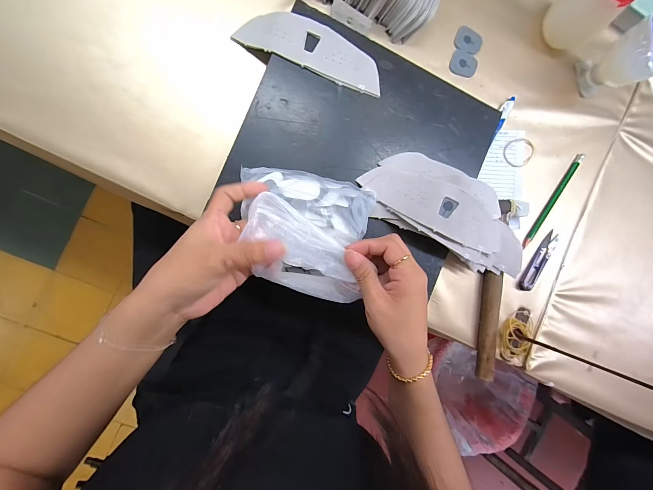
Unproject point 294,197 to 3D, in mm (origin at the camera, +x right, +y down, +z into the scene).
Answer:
(-32, -47, 299)

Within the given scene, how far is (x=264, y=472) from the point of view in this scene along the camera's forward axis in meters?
0.200

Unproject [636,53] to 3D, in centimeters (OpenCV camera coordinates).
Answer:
(38.6, -23.9, 37.6)

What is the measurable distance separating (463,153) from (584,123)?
221mm

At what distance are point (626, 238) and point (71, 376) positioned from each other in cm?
72.5

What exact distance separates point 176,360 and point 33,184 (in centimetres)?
89.8

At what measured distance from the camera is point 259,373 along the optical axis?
15.48 inches

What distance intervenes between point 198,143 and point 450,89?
1.075 ft

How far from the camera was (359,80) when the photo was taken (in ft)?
1.211

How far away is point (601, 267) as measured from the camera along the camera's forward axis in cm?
47.1

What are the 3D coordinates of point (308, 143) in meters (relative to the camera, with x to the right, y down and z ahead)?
(-0.022, -0.124, 0.368)

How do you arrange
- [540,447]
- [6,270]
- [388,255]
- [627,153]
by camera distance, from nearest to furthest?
[388,255] < [627,153] < [6,270] < [540,447]

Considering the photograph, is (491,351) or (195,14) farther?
(491,351)

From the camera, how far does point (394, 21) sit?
0.387m

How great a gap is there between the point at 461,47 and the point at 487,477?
5.403ft

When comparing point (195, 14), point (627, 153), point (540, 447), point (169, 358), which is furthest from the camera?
point (540, 447)

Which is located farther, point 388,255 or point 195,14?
point 195,14

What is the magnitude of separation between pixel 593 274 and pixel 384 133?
0.395 metres

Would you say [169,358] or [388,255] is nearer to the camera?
[388,255]

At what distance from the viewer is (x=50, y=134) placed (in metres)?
0.354

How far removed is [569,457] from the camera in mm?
1027

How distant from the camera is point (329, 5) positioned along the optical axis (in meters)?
0.383

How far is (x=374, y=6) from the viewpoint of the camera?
1.229 feet
